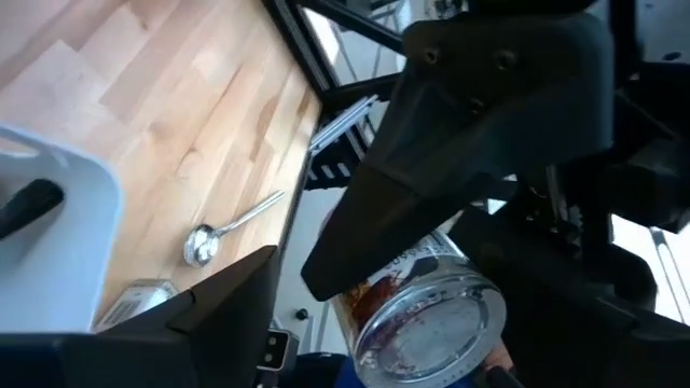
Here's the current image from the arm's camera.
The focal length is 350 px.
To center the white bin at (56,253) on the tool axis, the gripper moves 186 millimeters to the left and 48 millimeters down.
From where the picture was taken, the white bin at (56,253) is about 209 millimeters away.
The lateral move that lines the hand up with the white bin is 186 millimeters to the left.
